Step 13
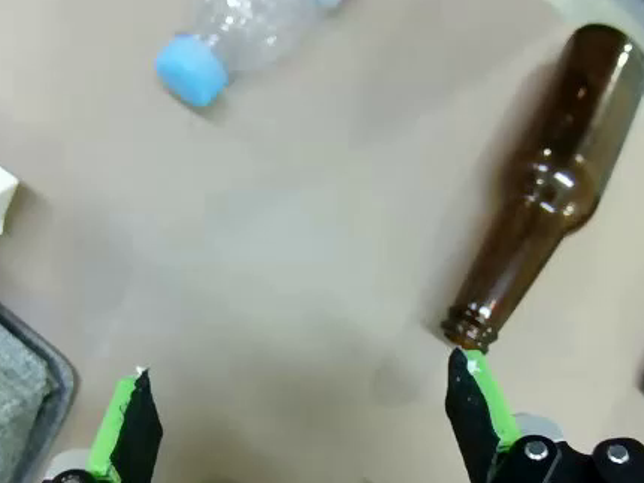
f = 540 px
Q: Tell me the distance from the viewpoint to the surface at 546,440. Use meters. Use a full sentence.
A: Relative to the camera, the surface at 546,440 sits at a depth of 0.099 meters.
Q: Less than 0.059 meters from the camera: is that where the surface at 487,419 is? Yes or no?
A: no
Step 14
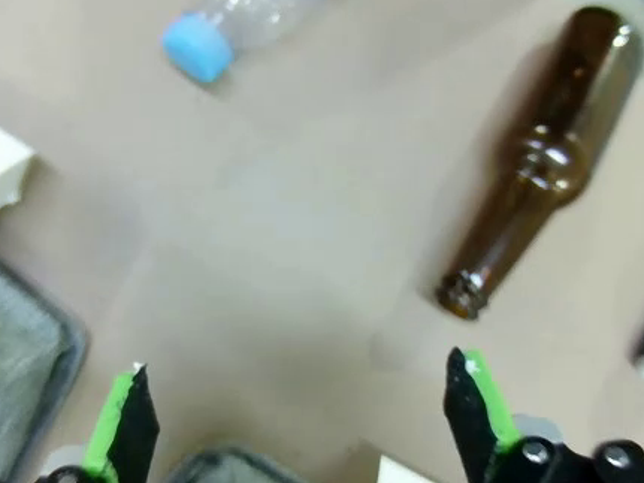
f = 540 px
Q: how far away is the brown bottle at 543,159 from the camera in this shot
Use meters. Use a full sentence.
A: The scene depth at the brown bottle at 543,159 is 0.246 meters.
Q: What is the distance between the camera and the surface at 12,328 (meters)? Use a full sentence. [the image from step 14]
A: The surface at 12,328 lies at roughly 0.195 meters from the camera.
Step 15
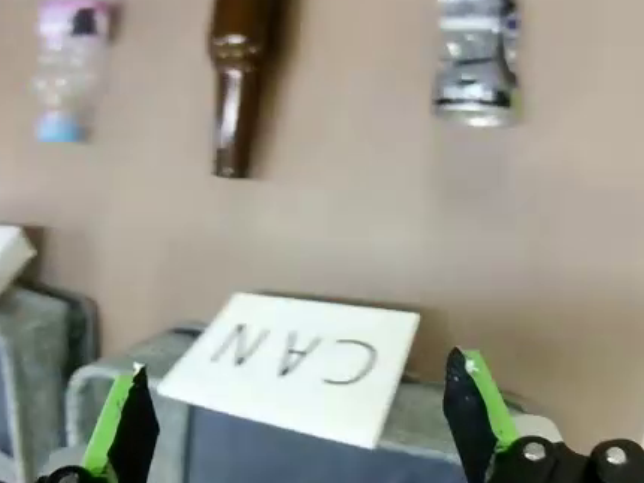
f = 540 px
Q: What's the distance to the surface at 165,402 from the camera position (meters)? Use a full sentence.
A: The range from the camera to the surface at 165,402 is 0.388 meters.
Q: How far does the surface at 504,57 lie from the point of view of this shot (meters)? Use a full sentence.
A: The distance between the lens and the surface at 504,57 is 0.294 meters.
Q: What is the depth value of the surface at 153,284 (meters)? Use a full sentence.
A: Along the camera's viewing axis, the surface at 153,284 is 0.416 meters out.
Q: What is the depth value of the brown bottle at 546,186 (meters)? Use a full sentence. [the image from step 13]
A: Looking through the camera, the brown bottle at 546,186 is about 0.239 meters away.
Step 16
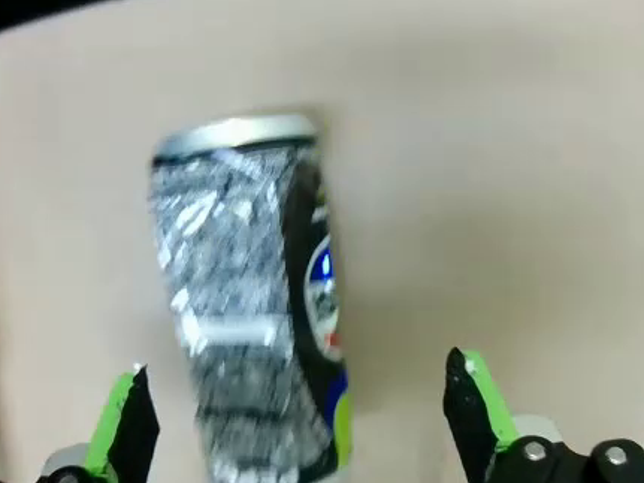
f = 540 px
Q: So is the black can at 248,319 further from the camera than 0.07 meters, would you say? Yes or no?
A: yes
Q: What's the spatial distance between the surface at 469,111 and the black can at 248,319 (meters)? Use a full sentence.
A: The vector from the surface at 469,111 to the black can at 248,319 has a length of 0.104 meters.
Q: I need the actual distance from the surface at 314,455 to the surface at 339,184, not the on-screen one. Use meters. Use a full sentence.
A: From the surface at 314,455 to the surface at 339,184 it is 0.091 meters.
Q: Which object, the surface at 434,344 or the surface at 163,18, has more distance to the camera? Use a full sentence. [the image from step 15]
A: Of the surface at 434,344 and the surface at 163,18, the one sitting further away is the surface at 163,18.
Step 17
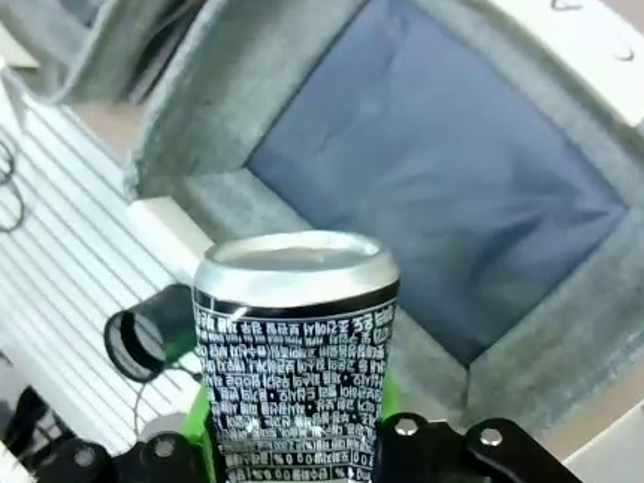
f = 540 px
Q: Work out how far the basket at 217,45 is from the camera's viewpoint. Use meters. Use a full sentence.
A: The distance from the camera to the basket at 217,45 comes out to 0.297 meters.
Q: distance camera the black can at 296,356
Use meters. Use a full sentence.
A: From where the picture was taken, the black can at 296,356 is about 0.113 meters away.
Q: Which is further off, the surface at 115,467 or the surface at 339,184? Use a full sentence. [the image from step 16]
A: Of the surface at 115,467 and the surface at 339,184, the one farther from the camera is the surface at 339,184.
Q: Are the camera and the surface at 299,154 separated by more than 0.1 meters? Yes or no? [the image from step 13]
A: yes
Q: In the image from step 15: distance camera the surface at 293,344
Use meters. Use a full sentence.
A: Looking through the camera, the surface at 293,344 is about 0.316 meters away.
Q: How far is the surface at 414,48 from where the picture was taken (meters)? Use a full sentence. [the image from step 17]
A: From the lens, the surface at 414,48 is about 0.324 meters away.
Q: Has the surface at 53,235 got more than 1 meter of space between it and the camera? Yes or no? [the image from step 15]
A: no
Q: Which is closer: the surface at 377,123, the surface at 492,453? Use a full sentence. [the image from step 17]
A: The nearer to the camera, of the surface at 377,123 and the surface at 492,453, is the surface at 492,453.
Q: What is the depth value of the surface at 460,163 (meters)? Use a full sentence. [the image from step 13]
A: From the lens, the surface at 460,163 is about 0.279 meters away.
